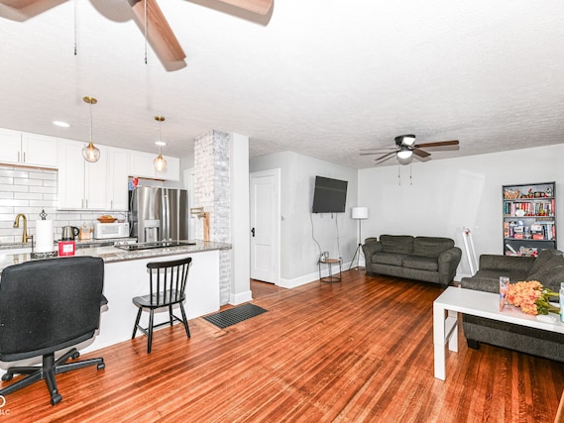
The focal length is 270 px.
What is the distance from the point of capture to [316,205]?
5.50m

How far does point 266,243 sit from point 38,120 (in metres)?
3.83

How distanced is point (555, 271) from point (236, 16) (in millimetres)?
3318

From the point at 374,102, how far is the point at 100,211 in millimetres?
4810

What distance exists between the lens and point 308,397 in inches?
80.3

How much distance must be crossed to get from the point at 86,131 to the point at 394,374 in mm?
4752

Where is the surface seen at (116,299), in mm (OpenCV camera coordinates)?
(-1742, 929, 2861)

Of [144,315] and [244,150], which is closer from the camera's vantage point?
[144,315]

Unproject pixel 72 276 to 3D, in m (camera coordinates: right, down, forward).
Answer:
(-1.52, 0.48, 1.97)

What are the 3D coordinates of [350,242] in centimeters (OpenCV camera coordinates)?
(171, 77, 679)

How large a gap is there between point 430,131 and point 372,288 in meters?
2.81

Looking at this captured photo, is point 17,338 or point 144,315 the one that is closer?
point 17,338

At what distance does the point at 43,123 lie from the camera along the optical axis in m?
3.49

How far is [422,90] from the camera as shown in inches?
103

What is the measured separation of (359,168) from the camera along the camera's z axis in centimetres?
693

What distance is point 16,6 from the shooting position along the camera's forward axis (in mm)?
1229

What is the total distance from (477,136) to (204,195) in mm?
4203

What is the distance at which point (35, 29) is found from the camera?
5.65ft

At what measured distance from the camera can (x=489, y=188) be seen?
5.26 meters

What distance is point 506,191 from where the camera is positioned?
4989 millimetres

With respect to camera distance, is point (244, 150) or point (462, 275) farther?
point (462, 275)

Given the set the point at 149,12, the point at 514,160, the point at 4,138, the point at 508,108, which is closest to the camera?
the point at 149,12

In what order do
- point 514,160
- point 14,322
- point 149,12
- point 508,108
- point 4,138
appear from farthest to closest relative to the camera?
point 514,160 > point 4,138 > point 508,108 > point 14,322 > point 149,12
